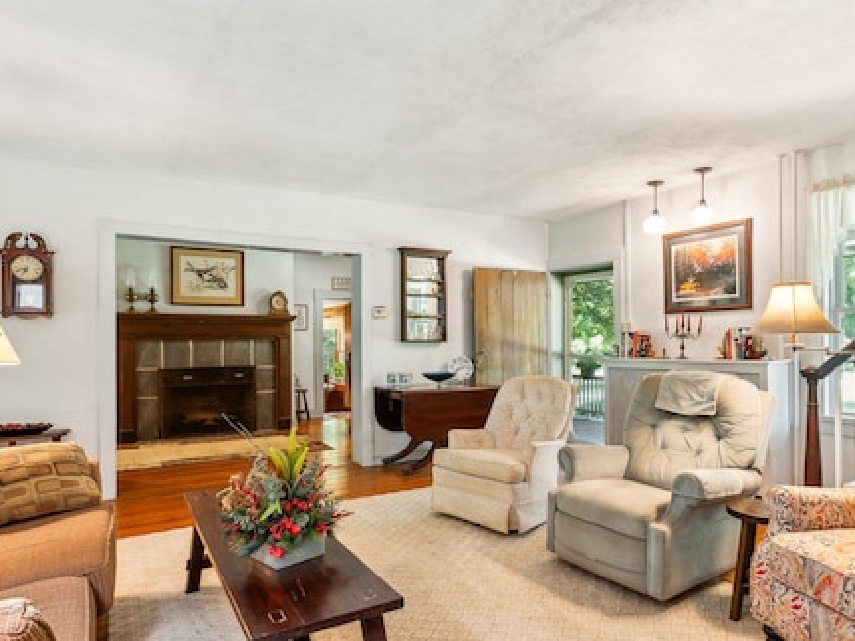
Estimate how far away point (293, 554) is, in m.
1.886
